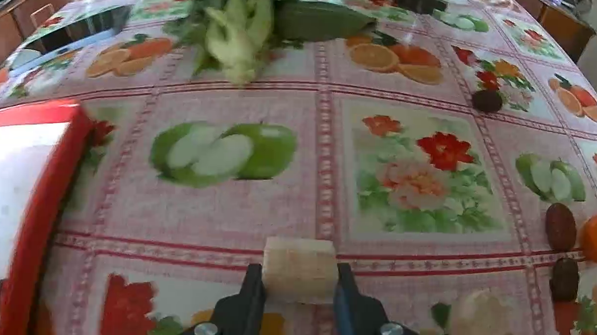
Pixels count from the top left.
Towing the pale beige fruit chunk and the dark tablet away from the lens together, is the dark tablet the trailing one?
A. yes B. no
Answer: B
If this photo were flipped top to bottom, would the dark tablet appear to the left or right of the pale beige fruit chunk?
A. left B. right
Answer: A
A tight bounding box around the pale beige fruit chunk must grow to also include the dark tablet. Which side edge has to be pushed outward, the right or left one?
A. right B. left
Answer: B
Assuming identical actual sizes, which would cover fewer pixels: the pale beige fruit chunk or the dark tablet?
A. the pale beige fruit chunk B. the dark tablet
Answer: B
